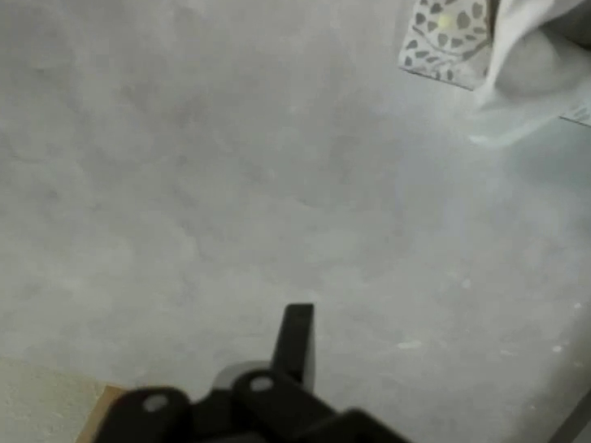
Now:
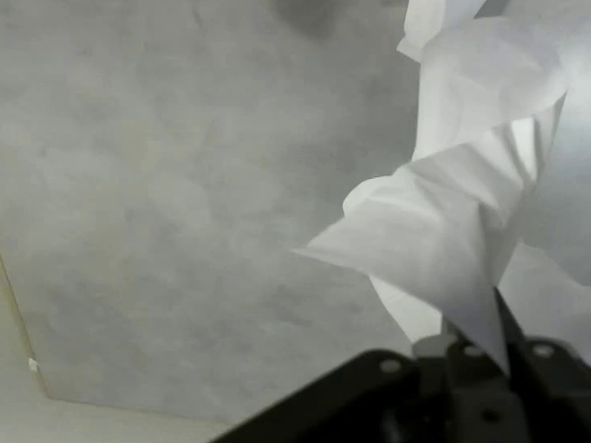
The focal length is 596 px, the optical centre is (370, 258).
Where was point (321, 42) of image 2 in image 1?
out of view
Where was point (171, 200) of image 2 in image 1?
out of view
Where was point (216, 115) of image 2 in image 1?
out of view
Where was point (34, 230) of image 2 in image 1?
out of view
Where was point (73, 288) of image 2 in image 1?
out of view
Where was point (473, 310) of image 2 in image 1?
on the gripper
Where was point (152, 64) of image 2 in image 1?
out of view
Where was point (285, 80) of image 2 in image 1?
out of view
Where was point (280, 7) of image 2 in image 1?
out of view
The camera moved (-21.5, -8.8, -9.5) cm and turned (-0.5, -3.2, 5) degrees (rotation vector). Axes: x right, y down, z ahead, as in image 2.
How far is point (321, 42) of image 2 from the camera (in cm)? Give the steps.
Same point in image 1: out of view, so can't triangulate
Depth: about 42.1 cm
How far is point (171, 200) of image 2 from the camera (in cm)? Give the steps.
Same point in image 1: out of view, so can't triangulate
Depth: about 52.5 cm
